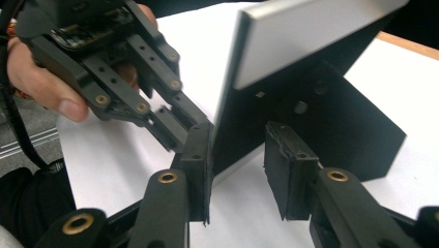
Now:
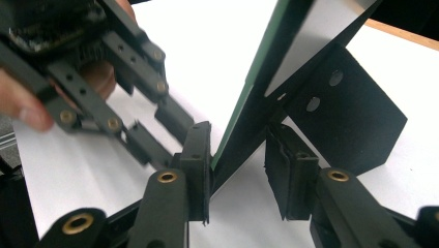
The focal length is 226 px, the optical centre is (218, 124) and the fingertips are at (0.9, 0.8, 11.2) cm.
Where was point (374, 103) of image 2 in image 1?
[365, 115]
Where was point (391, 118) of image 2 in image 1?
[387, 131]
